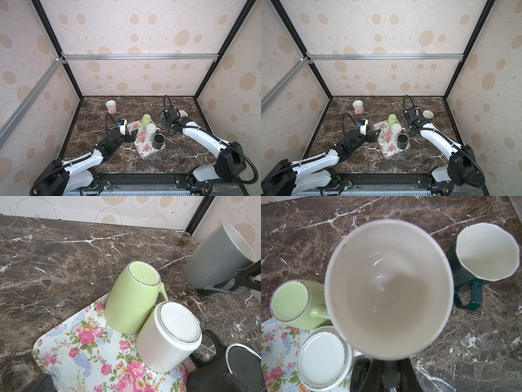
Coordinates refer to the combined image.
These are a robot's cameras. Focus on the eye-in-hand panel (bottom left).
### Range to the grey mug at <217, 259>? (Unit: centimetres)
27.7 centimeters

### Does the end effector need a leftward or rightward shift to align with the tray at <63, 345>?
Left

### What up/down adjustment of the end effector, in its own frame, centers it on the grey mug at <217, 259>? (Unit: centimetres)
Up 0.2 centimeters

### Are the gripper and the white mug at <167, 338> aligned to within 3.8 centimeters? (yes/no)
No

